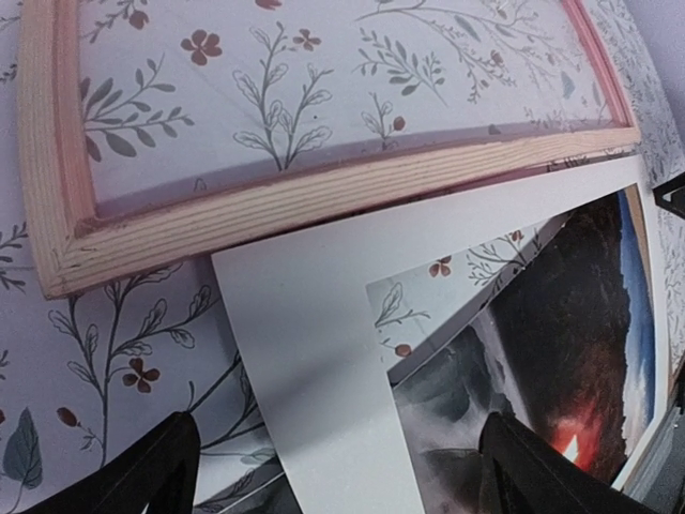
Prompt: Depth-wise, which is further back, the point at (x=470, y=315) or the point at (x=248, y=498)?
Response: That's the point at (x=470, y=315).

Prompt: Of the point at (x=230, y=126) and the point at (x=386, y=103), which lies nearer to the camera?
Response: That's the point at (x=230, y=126).

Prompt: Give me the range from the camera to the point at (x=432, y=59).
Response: The point at (x=432, y=59) sits about 16.9 centimetres away.

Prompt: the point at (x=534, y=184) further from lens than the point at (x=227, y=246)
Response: Yes

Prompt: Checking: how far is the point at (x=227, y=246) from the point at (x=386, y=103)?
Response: Around 9.7 centimetres.

